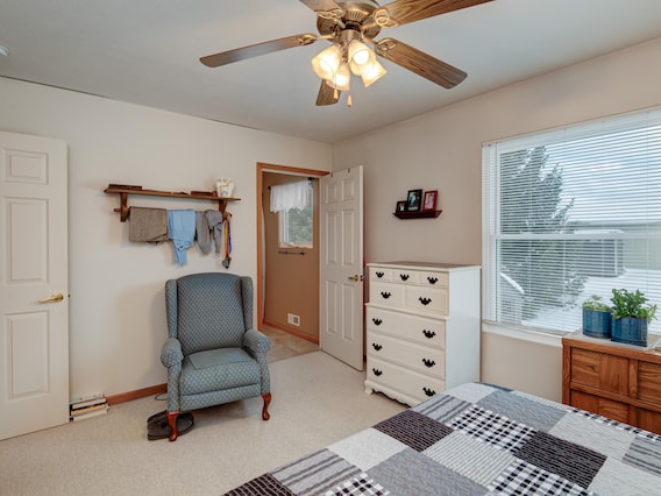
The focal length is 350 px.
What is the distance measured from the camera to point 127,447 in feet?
7.75

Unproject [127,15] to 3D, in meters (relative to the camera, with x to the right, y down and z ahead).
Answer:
(-1.06, -1.22, 1.87)

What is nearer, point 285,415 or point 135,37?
point 135,37

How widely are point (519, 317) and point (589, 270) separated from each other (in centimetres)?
60

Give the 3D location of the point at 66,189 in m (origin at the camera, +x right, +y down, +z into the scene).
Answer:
(-2.00, -0.45, 2.73)

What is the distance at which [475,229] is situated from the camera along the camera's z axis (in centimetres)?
290

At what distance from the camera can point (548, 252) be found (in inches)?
98.7

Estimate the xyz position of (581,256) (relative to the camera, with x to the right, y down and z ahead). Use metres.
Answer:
(1.72, 0.06, 2.35)

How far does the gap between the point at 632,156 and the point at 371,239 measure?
7.62 feet

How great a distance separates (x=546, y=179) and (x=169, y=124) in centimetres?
324

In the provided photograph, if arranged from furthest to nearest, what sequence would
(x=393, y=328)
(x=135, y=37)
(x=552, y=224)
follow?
(x=393, y=328) → (x=552, y=224) → (x=135, y=37)

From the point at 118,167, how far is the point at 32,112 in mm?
648

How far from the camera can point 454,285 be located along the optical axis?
102 inches

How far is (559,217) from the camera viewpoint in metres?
2.45

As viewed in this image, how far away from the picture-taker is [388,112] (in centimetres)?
324

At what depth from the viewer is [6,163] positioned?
8.22 ft

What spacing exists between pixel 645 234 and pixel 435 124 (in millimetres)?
1809

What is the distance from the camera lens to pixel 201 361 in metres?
2.62

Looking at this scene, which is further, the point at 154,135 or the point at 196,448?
the point at 154,135

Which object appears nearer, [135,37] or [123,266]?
[135,37]

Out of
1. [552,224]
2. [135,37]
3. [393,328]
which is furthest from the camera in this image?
[393,328]

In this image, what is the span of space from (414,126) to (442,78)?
181 centimetres

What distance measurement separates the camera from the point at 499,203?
278cm
